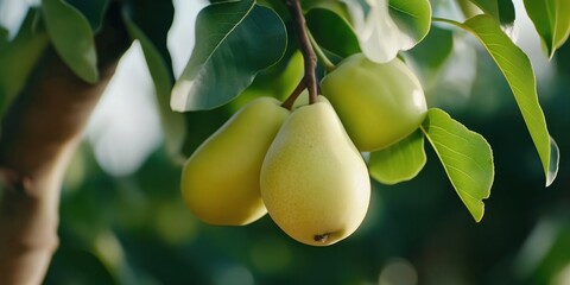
**Question:** Find the real distance, not the image one, between the ripe pear @ (315, 177) and the fruit cluster @ (305, 153).
**Answer:** Roughly 2.0 centimeters.

**Question:** What's the distance to the ripe pear @ (315, 177) from the camera position?
**Answer:** It's about 110.3 centimeters away.

**Question:** The green leaf @ (517, 84) is it farther from camera than point (6, 152)? Write 1 for yes and 0 for no.
**Answer:** 0

**Question:** The fruit cluster @ (305, 153) — depth?
**Answer:** Estimated at 111.6 centimeters.

**Question:** Estimate the distance from the camera to point (240, 150).
**Answer:** 117.8 centimeters.

**Question:** Please verify whether the lens is less than 200 centimeters from point (314, 177). Write 1 for yes and 0 for no.
**Answer:** 1

**Question:** How far is the green leaf @ (517, 84) away from point (240, 150)?
**Answer:** Approximately 19.6 centimeters.

**Question:** Estimate depth: point (415, 8).
**Answer:** It's roughly 114.0 centimeters from the lens.

